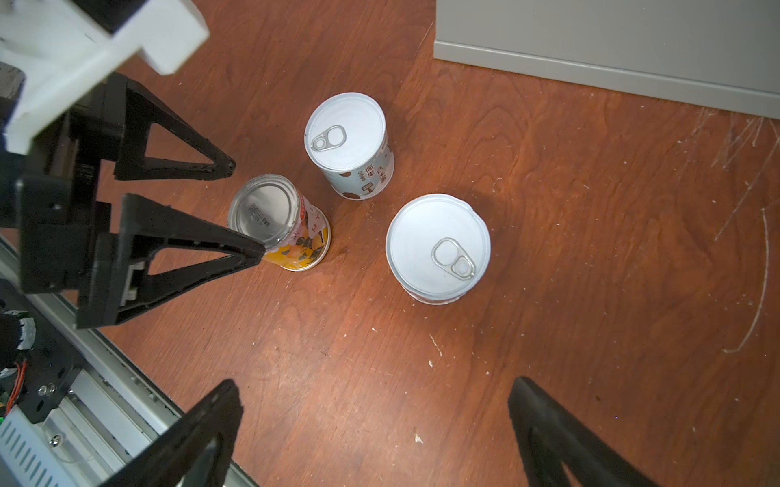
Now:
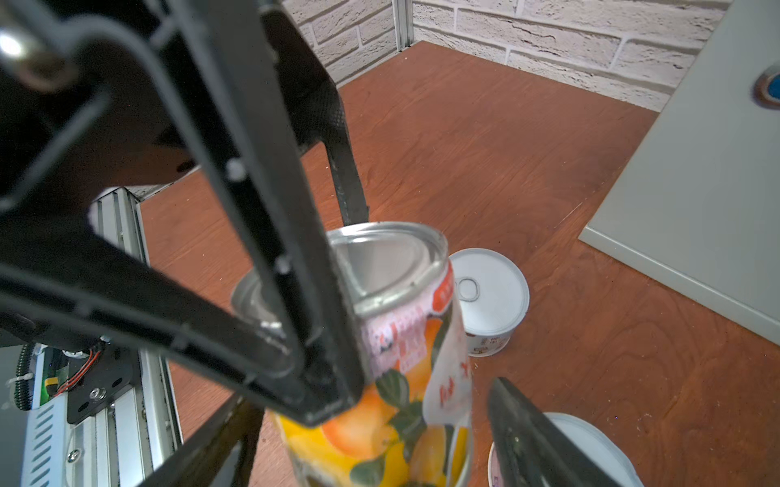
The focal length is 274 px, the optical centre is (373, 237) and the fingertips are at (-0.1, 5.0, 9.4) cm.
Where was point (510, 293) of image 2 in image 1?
[370, 123]
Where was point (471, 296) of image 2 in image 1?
[339, 140]
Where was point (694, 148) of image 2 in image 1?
out of view
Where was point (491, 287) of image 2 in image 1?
[354, 127]
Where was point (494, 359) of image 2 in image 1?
[385, 192]
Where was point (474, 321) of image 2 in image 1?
[346, 160]
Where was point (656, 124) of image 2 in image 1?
out of view
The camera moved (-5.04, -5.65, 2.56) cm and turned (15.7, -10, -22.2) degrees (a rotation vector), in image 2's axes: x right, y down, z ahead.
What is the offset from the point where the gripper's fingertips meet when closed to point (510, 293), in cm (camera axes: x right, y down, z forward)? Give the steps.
Same point in image 1: (370, 123)
Lens distortion: small, but non-square pixels can throw off triangulation
Estimated depth ≈ 22.2 cm
Right of the camera ≈ 11.2 cm
Down from the camera ≈ 4.3 cm
Offset = (right, down, depth) - fingertips = (11.2, 4.3, 22.2) - (-0.1, 5.0, 9.4) = (11.3, -0.7, 12.8) cm
Between the fingers? no
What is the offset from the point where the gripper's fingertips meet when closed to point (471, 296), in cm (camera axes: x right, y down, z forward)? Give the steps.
Same point in image 1: (339, 140)
Lens distortion: small, but non-square pixels can throw off triangulation
Estimated depth ≈ 23.0 cm
Right of the camera ≈ 8.2 cm
Down from the camera ≈ 4.6 cm
Offset = (right, down, depth) - fingertips = (8.2, 4.6, 23.0) - (-0.1, 5.0, 9.4) = (8.3, -0.4, 13.6) cm
Between the fingers? no
